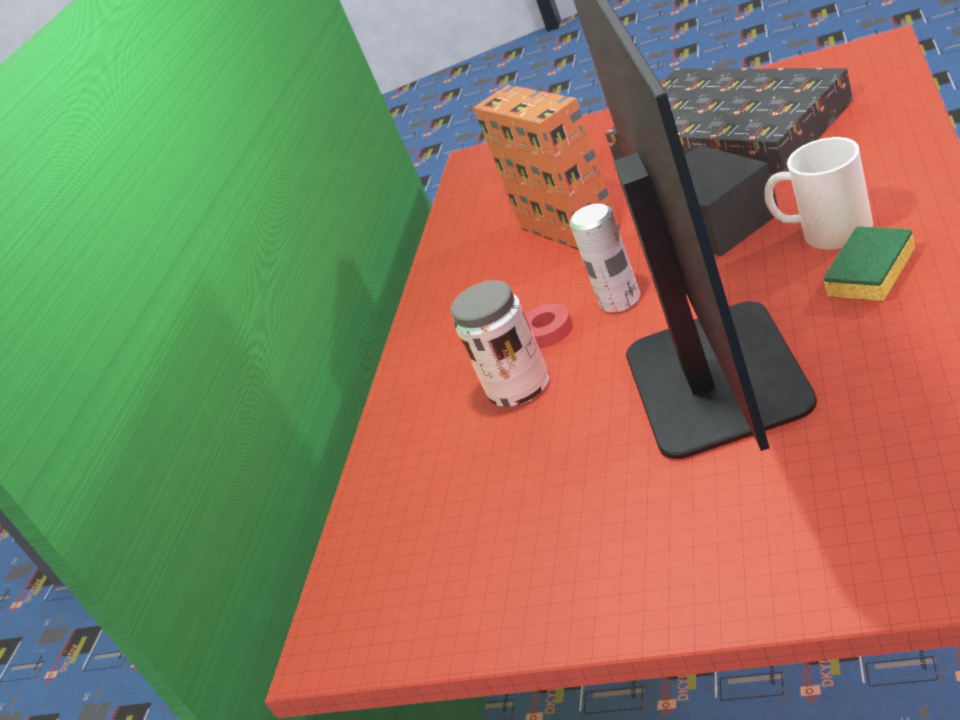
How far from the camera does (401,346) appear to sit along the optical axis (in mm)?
1526

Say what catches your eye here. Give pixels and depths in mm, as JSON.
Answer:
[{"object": "can", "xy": [605, 258], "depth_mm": 1351}, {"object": "monitor", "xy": [682, 268], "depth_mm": 1080}]

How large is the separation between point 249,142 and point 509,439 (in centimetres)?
53.2

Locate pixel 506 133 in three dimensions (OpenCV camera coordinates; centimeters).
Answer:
(3.6, -30.7, 151.7)

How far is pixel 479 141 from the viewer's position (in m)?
3.61

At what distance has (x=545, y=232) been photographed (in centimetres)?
160.4

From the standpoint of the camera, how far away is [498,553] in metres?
1.14

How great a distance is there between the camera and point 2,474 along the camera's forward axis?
0.94 metres

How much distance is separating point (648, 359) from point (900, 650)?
18.30 inches

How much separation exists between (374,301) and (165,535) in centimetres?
67.8

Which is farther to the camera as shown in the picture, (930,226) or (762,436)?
(930,226)

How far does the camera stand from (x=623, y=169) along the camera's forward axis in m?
1.09

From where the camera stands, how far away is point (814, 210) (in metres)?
1.32

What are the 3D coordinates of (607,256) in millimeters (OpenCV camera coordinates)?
(154, -125, 1350)

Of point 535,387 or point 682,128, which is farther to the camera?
point 682,128

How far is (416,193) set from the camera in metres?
2.00

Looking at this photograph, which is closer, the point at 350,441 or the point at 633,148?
the point at 633,148

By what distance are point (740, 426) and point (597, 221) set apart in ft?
1.05
